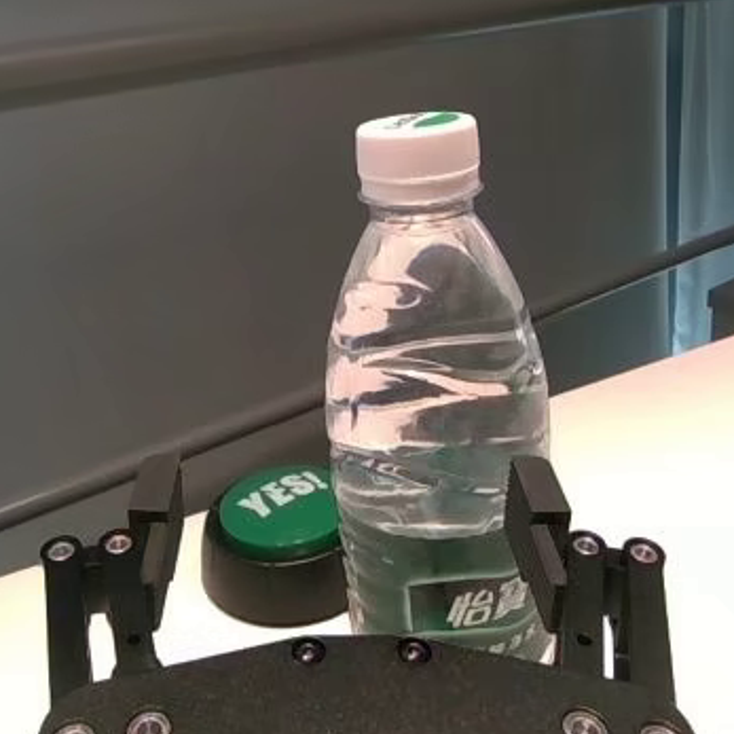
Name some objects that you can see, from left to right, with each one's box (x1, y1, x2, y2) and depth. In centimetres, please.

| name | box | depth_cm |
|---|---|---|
| green push button | [218, 465, 338, 563] | 37.2 |
| clear plastic water bottle | [326, 112, 550, 658] | 21.0 |

